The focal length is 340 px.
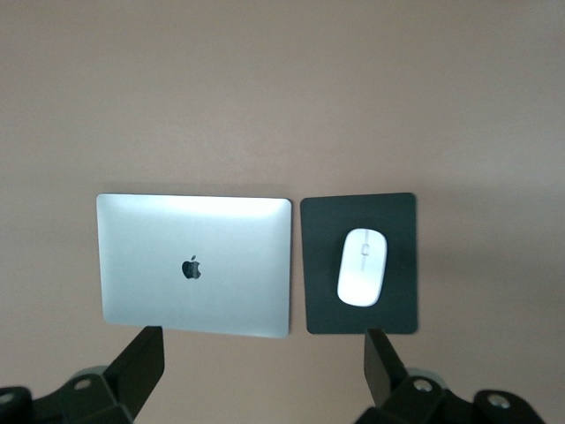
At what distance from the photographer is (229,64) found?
0.49 meters

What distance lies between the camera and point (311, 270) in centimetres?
50.9

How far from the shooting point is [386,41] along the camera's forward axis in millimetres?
460

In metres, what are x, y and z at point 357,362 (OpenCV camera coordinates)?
(0.111, 0.223, 0.519)

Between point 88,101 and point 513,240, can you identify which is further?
point 88,101

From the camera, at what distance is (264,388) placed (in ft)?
1.78

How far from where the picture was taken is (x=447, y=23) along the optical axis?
449 mm

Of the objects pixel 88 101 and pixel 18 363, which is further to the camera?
pixel 18 363

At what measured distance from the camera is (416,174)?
47.6cm

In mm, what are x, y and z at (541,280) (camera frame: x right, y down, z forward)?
(357, 90, 473)

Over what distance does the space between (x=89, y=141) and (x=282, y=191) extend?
1.021ft

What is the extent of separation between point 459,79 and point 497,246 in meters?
0.23

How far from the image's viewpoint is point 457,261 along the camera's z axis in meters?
0.48

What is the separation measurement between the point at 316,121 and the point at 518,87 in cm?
26.9

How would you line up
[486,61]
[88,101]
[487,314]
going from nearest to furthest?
[486,61] → [487,314] → [88,101]

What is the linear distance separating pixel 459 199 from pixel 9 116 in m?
0.69

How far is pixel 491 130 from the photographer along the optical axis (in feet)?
1.50

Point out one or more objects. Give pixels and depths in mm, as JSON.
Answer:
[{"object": "mouse", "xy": [362, 279], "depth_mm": 483}, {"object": "closed silver laptop", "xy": [195, 266], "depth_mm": 522}]
